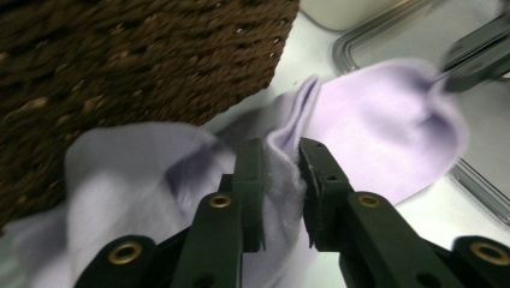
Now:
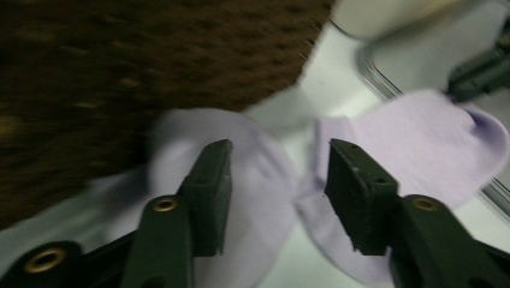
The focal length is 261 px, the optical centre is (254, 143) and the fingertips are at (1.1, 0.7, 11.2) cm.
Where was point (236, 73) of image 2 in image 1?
[191, 80]
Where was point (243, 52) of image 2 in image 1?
[197, 55]
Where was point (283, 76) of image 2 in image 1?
[249, 78]
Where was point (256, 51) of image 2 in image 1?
[213, 53]
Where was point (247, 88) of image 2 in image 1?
[207, 95]
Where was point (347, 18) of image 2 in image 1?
[320, 9]
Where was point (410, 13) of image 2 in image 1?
[386, 1]
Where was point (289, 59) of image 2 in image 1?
[253, 59]
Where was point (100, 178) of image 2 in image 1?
[21, 220]
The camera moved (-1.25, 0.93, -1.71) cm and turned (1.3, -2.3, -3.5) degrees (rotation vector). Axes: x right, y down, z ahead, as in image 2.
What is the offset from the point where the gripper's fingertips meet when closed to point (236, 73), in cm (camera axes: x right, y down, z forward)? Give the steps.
Match in image 1: (191, 80)
Lens distortion: small
With the camera's turn undone = (191, 80) rotated by (-1.3, 2.3, 3.5) degrees = (206, 83)
Parallax in x = 206 - 236 = -30 px
Pixels from centre = 206 - 254 = -48 px
Depth = (focal length × move right - pixels from centre × move ahead) / parallax = (261 × (-1.25) - (-48) × (-1.71)) / (-30) = (-326.25 - 82.08) / (-30) = -408.33 / (-30) = 13.6 cm
Right of the camera = (x - centre x) × depth / focal length = (236 - 254) × 13.6 / 261 = -0.9 cm
Down from the camera = (y - centre y) × depth / focal length = (73 - 143) × 13.6 / 261 = -3.6 cm
Offset = (right, down, depth) - fingertips = (-0.9, -3.6, 13.6) - (1.1, 0.7, 11.2) = (-2.0, -4.3, 2.4) cm
If I closed now, would that point be between the fingertips? no
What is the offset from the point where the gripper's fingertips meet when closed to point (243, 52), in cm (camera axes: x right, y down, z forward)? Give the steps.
Match in image 1: (197, 55)
Lens distortion: small
With the camera's turn undone = (197, 55) rotated by (-1.3, 2.3, 3.5) degrees = (213, 59)
Parallax in x = 213 - 243 = -30 px
Pixels from centre = 213 - 254 = -41 px
Depth = (focal length × move right - pixels from centre × move ahead) / parallax = (261 × (-1.25) - (-41) × (-1.71)) / (-30) = (-326.25 - 70.11) / (-30) = -396.36 / (-30) = 13.2 cm
Right of the camera = (x - centre x) × depth / focal length = (243 - 254) × 13.2 / 261 = -0.6 cm
Down from the camera = (y - centre y) × depth / focal length = (52 - 143) × 13.2 / 261 = -4.6 cm
Offset = (right, down, depth) - fingertips = (-0.6, -4.6, 13.2) - (1.1, 0.7, 11.2) = (-1.7, -5.3, 2.0) cm
If I closed now, would that point be between the fingertips? no
